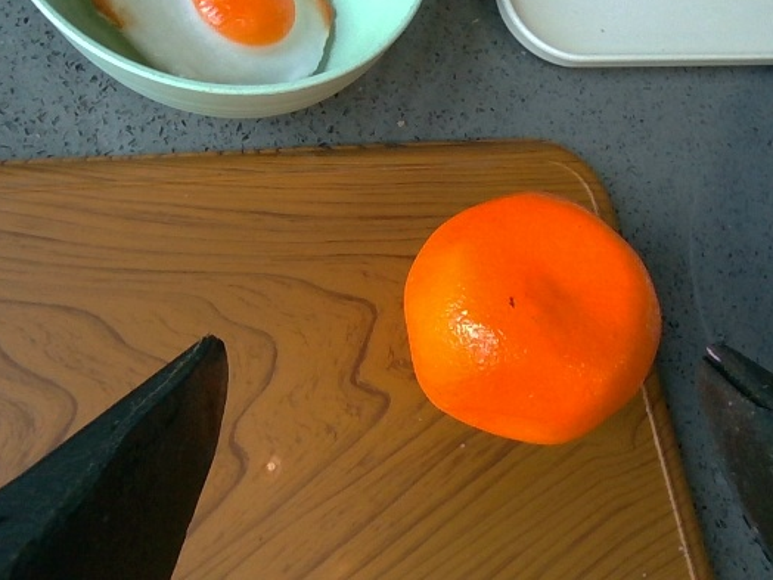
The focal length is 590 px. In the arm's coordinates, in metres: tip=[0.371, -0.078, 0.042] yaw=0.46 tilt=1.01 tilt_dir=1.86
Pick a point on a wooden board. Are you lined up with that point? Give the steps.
Wooden board: at (84, 270)
Where the gripper would land, going straight down: (345, 432)
Gap right in the picture ≈ -0.084 m
Gap up in the picture ≈ 0.042 m
Picture right, in the arm's axes = (cos(yaw), sin(yaw)) = (cos(0.46), sin(0.46)) = (0.896, 0.444)
Picture up, in the arm's axes = (-sin(yaw), cos(yaw)) = (-0.444, 0.896)
Move = gap right × picture right + gap up × picture up = -0.084 × (0.896, 0.444) + 0.042 × (-0.444, 0.896) = (-0.094, 0.000) m
Goal = tip + move = (0.371, -0.078) + (-0.094, 0.000) = (0.277, -0.078) m
Length of the move = √((-0.094)² + 0.000²) = 0.094 m
Lined up (within 0.02 m)? 0.094 ≥ 0.02, so no
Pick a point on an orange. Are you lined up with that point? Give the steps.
Orange: at (533, 307)
Where the gripper would land, going straight down: (345, 432)
Gap right in the picture ≈ 0.033 m
Gap up in the picture ≈ 0.024 m
Picture right, in the arm's axes = (cos(yaw), sin(yaw)) = (cos(0.46), sin(0.46)) = (0.896, 0.444)
Picture up, in the arm's axes = (-sin(yaw), cos(yaw)) = (-0.444, 0.896)
Move = gap right × picture right + gap up × picture up = 0.033 × (0.896, 0.444) + 0.024 × (-0.444, 0.896) = (0.019, 0.036) m
Goal = tip + move = (0.371, -0.078) + (0.019, 0.036) = (0.390, -0.042) m
Length of the move = √(0.019² + 0.036²) = 0.041 m
Lined up (within 0.02 m)? 0.041 ≥ 0.02, so no
